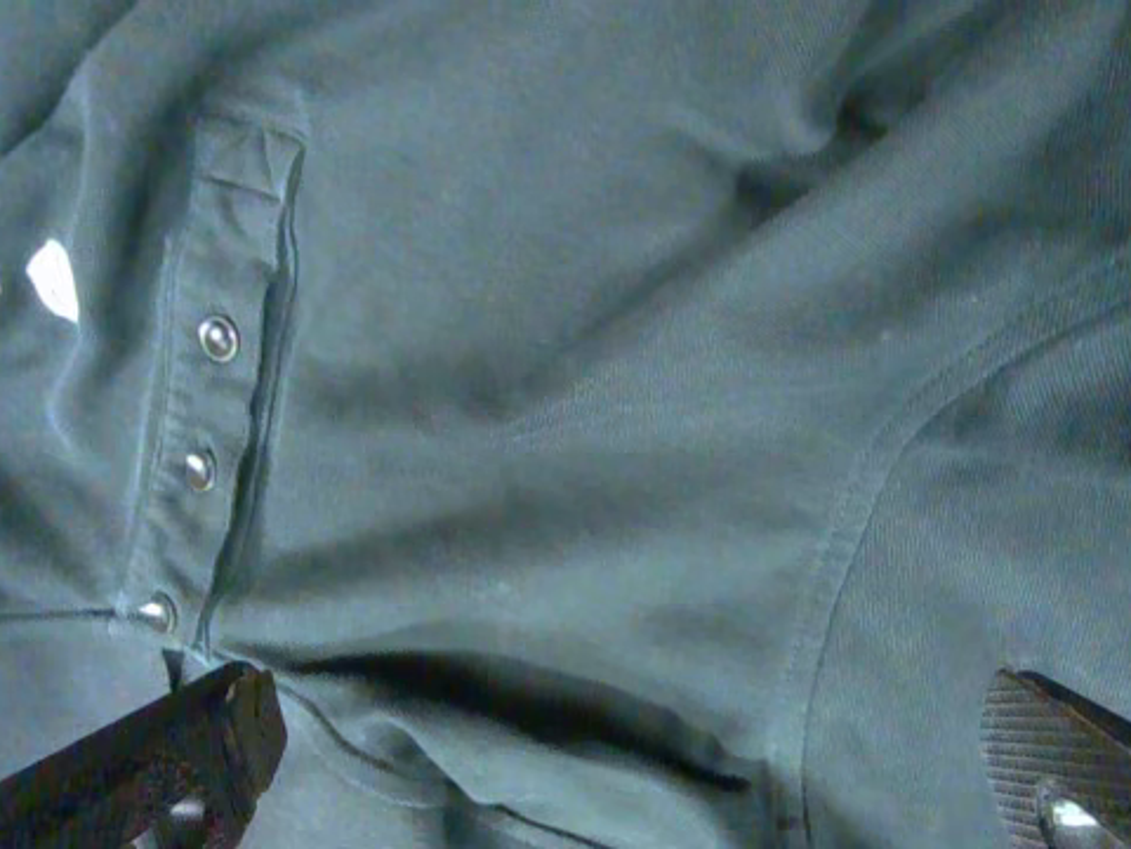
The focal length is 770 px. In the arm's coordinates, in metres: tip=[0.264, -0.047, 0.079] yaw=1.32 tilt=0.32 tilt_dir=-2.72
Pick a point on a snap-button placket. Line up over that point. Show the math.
Snap-button placket: at (210, 402)
Going straight down, the gripper lands at: (710, 501)
Gap right in the image ≈ -0.135 m
Gap up in the image ≈ 0.019 m
Image right, in the arm's axes = (cos(yaw), sin(yaw)) = (cos(1.32), sin(1.32)) = (0.248, 0.969)
Image up, in the arm's axes = (-sin(yaw), cos(yaw)) = (-0.969, 0.248)
Move = gap right × image right + gap up × image up = -0.135 × (0.248, 0.969) + 0.019 × (-0.969, 0.248) = (-0.052, -0.126) m
Goal = tip + move = (0.264, -0.047) + (-0.052, -0.126) = (0.212, -0.173) m
Distance to move = √((-0.052)² + (-0.126)²) = 0.136 m
Lined up to begin with (within 0.02 m)? 0.136 ≥ 0.02, so no
